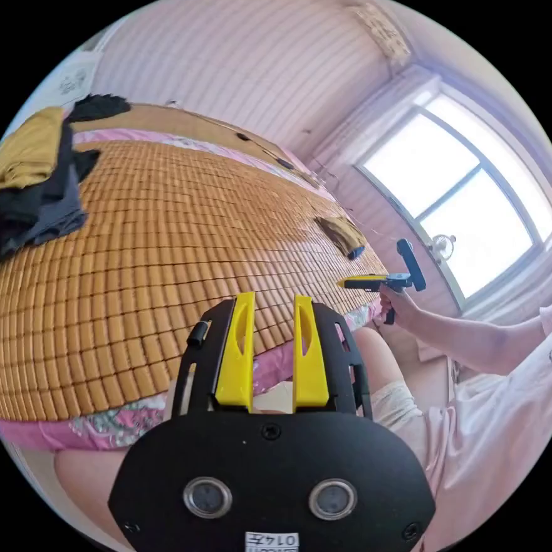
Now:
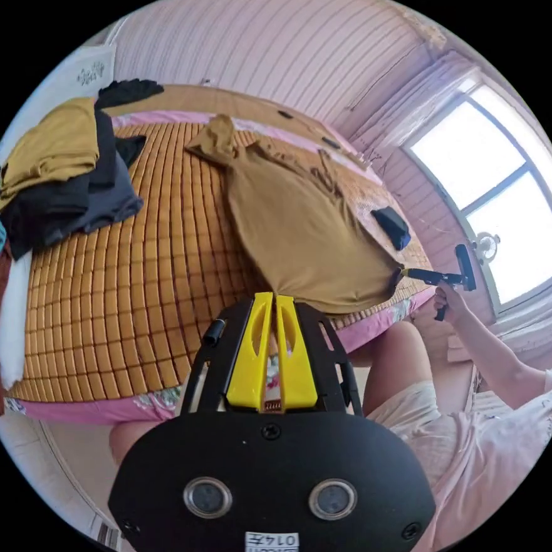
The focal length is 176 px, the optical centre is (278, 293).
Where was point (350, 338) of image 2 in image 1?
hidden
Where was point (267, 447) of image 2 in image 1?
on the gripper
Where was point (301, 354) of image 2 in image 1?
moved
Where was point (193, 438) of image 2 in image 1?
on the gripper
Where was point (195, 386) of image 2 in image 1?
on the gripper
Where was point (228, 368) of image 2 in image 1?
on the gripper
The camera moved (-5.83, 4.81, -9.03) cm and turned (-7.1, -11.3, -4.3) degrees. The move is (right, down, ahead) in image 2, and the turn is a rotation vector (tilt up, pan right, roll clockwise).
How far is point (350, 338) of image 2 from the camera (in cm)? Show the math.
Match in image 1: hidden, so can't triangulate
Depth by eye ≈ 35.5 cm
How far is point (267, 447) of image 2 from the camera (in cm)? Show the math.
Match in image 1: it moves with the camera, so can't triangulate
Depth by eye ≈ 4.1 cm
